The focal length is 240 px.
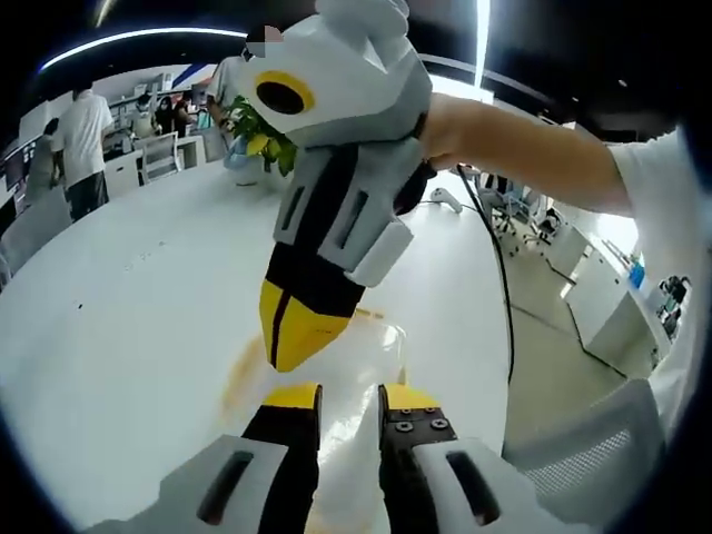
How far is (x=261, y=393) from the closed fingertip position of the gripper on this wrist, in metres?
0.120

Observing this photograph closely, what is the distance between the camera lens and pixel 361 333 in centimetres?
26.9

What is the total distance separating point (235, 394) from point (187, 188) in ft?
2.232

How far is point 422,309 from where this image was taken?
0.317 m

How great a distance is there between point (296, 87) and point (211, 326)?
25.6cm

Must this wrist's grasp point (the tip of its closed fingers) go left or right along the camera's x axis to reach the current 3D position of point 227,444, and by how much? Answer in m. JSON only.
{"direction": "left", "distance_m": 0.036}

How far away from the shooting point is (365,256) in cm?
9.5

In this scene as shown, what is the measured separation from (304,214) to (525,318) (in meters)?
2.100

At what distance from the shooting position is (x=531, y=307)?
1.690m

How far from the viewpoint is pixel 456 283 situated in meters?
0.383

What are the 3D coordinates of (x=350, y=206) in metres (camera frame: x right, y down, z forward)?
(-0.001, -0.030, 0.102)

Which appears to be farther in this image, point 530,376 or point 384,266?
point 530,376

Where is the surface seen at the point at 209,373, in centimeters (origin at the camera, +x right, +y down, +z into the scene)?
(-14.4, 9.8, 18.8)

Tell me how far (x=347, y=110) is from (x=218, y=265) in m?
0.320

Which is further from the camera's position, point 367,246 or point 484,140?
point 484,140

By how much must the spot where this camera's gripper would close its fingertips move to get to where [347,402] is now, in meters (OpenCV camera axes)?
(-0.003, 0.069, 0.074)

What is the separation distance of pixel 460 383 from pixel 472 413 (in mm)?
40

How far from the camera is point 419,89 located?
0.079 meters

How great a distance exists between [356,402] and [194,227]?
438mm

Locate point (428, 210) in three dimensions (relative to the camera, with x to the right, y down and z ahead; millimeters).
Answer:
(225, -191, 662)

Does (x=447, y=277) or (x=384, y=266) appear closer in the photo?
(x=384, y=266)

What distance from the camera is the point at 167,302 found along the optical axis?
241mm

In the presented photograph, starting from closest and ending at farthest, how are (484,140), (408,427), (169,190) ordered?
(408,427)
(484,140)
(169,190)

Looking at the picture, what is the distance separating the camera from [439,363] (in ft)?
0.816

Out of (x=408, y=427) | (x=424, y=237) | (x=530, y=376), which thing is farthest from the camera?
(x=530, y=376)

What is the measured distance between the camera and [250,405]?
175 mm

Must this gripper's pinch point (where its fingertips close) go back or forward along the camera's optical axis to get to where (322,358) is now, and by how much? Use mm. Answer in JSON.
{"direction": "forward", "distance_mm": 109}
